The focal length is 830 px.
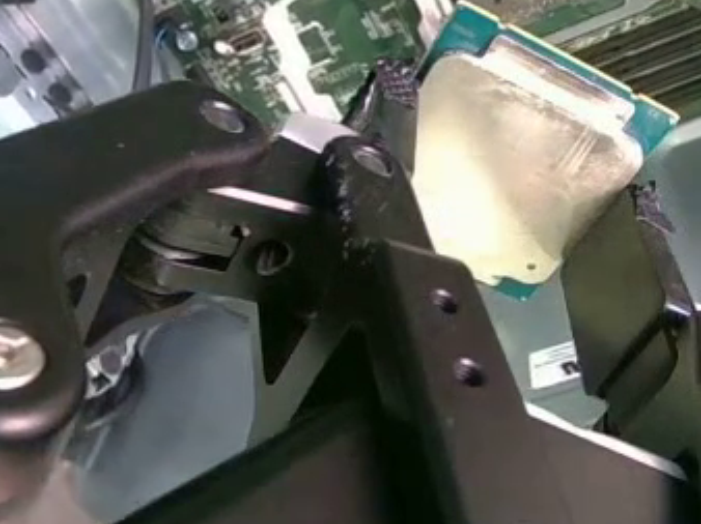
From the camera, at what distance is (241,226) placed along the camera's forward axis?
10.6 cm

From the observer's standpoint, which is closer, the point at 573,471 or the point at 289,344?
the point at 573,471

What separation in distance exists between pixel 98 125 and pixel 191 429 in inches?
9.75

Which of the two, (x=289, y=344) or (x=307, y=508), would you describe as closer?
(x=307, y=508)

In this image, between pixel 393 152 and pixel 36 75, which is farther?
pixel 36 75

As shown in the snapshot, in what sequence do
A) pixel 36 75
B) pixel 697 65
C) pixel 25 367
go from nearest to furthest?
pixel 25 367
pixel 697 65
pixel 36 75

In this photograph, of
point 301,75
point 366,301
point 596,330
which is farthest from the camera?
point 301,75

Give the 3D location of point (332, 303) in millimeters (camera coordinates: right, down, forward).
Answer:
(-2, 5, 97)

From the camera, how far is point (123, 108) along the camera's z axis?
98 millimetres

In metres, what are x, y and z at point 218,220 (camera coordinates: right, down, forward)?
(-0.016, -0.005, 0.105)

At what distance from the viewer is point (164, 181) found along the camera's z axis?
0.092m

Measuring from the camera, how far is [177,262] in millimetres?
104

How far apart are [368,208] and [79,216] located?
0.116ft

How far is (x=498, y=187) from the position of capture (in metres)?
0.147

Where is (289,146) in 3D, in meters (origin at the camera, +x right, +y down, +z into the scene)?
(-0.008, -0.017, 0.118)

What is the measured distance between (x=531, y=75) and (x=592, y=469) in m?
0.072

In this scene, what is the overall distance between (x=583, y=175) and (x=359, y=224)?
62 mm

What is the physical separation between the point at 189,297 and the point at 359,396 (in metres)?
0.034

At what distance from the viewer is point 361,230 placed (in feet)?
0.318

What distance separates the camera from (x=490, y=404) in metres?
0.076

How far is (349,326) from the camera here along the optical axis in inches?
3.59

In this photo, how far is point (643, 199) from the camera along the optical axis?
14.5cm
